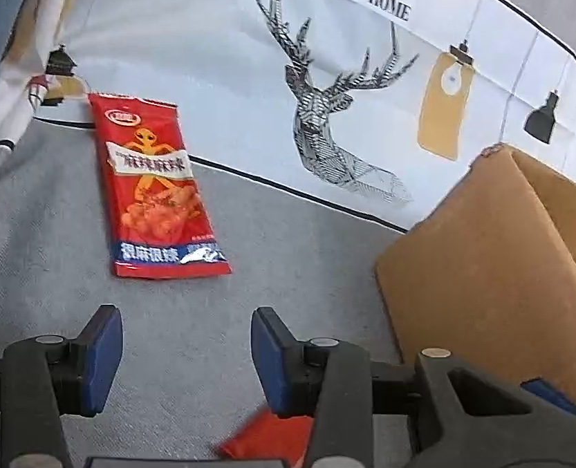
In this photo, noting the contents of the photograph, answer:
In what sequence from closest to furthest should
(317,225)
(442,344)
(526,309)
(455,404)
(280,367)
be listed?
(455,404) < (280,367) < (526,309) < (442,344) < (317,225)

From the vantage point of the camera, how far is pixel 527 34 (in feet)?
1.74

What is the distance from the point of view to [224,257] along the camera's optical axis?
284 millimetres

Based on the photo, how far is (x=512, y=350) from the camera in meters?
0.25

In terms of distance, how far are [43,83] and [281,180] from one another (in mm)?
183

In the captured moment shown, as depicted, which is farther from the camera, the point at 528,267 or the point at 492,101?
the point at 492,101

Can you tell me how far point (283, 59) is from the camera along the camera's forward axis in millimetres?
434

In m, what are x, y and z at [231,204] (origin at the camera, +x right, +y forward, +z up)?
(-0.036, 0.329, 0.019)

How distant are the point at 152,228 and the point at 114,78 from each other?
156 millimetres

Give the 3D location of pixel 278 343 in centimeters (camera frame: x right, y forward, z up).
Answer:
(-0.2, 11.7, -2.5)

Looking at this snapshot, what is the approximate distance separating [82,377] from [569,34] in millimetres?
673

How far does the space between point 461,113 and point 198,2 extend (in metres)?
0.31

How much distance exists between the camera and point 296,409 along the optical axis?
10.6 centimetres

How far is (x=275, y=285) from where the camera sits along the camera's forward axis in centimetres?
30.3

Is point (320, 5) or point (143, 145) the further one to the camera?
point (320, 5)

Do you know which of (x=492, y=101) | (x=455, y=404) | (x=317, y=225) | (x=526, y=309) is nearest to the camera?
(x=455, y=404)

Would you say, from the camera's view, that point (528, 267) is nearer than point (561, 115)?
Yes

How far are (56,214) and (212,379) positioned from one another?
0.12m

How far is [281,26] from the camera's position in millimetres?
422

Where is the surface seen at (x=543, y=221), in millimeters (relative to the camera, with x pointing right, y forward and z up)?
(140, 255, 4)

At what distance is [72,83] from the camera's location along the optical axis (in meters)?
0.33

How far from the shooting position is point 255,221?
13.01 inches

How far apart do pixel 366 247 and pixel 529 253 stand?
0.467ft
